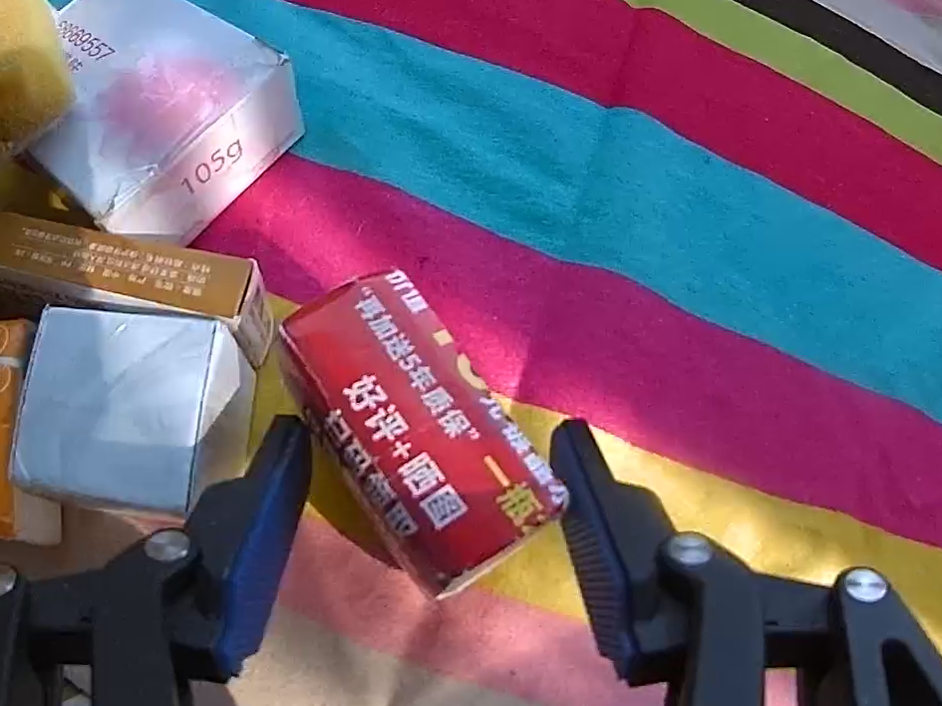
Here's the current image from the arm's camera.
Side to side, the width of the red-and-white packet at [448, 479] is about 28 millimeters.
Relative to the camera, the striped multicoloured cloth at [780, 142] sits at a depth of 195 millimeters.
